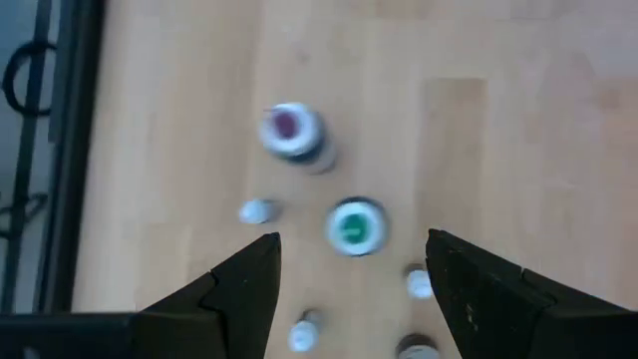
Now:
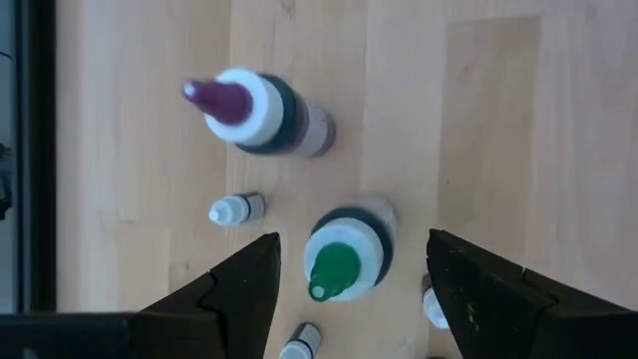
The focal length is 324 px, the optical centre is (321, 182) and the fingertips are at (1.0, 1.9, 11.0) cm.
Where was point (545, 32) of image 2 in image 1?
[490, 91]
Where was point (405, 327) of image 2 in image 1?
[392, 309]
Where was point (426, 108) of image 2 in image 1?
[404, 138]
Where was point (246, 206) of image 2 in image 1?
[269, 208]
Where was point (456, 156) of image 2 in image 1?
[426, 173]
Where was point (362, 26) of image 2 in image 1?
[358, 76]
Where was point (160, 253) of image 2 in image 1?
[181, 250]
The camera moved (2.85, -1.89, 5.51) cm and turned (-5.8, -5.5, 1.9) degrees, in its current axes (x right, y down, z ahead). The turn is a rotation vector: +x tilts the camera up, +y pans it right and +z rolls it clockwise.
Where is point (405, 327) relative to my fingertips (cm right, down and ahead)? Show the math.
Match in image 1: (392, 309)
Lens distortion: small
Corrected for the turn = (392, 309) rotated by (5.8, 5.5, -1.9) degrees = (426, 272)
Shift in y = 272 − 327 = -55 px
Pixels from centre = 272 − 182 = 90 px
Depth = (focal length × move down − pixels from centre × move ahead) / shift = (324 × (-1.89) − 90 × 5.51) / (-55) = (-612.36 − 495.9) / (-55) = -1108.26 / (-55) = 20.2 cm
Right of the camera = (x − centre x) × depth / focal length = (405 − 321) × 20.2 / 324 = 5.2 cm
Down from the camera = (y − centre y) × depth / focal length = (327 − 182) × 20.2 / 324 = 9.0 cm
Offset = (right, down, depth) − fingertips = (5.2, 9.0, 20.2) − (1.0, 1.9, 11.0) = (4.2, 7.1, 9.2) cm
Between the fingers? no
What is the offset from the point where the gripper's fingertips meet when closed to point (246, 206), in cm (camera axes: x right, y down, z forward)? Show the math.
Match in image 1: (269, 208)
Lens distortion: small
Corrected for the turn = (269, 208) rotated by (5.8, 5.5, -1.9) degrees = (301, 176)
Shift in x = 301 − 246 = 55 px
Pixels from centre = 301 − 321 = -20 px
Depth = (focal length × move right − pixels from centre × move ahead) / shift = (324 × 2.85 − (-20) × 5.51) / 55 = (923.4 − (-110.2)) / 55 = 1033.6 / 55 = 18.8 cm
Right of the camera = (x − centre x) × depth / focal length = (246 − 321) × 18.8 / 324 = -4.4 cm
Down from the camera = (y − centre y) × depth / focal length = (206 − 182) × 18.8 / 324 = 1.4 cm
Offset = (right, down, depth) − fingertips = (-4.4, 1.4, 18.8) − (1.0, 1.9, 11.0) = (-5.4, -0.5, 7.8) cm
Between the fingers? no
